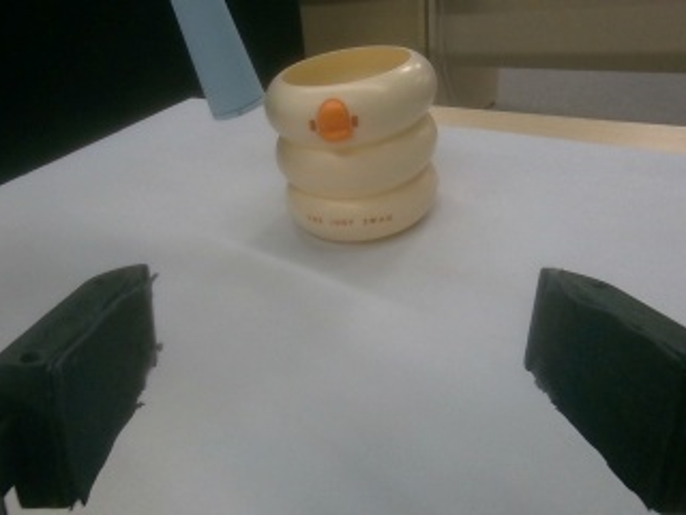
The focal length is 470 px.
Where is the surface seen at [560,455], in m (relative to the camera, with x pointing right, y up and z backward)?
(0.080, -0.073, -0.179)

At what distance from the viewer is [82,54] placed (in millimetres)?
606

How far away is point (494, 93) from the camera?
2.105m

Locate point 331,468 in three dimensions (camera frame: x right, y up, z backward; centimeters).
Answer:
(-0.5, -8.3, -18.3)

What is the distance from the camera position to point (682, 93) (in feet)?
6.399

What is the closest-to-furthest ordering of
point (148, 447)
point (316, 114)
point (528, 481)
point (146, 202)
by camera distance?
point (528, 481) → point (148, 447) → point (316, 114) → point (146, 202)

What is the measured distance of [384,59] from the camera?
305mm

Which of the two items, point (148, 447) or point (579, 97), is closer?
point (148, 447)

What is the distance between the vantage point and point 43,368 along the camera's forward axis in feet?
0.190

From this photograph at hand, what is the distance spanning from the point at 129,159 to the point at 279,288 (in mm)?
301

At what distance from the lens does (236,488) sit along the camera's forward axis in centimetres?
18.0

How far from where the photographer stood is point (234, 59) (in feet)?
0.775

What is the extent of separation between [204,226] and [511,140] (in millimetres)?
256

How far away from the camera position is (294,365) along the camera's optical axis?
0.745ft

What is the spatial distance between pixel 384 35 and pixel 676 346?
176.4cm

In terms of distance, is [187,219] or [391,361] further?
[187,219]

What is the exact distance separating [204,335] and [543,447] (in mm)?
168

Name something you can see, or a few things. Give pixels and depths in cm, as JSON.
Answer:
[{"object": "blue handle", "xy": [217, 59], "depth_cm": 23.3}]
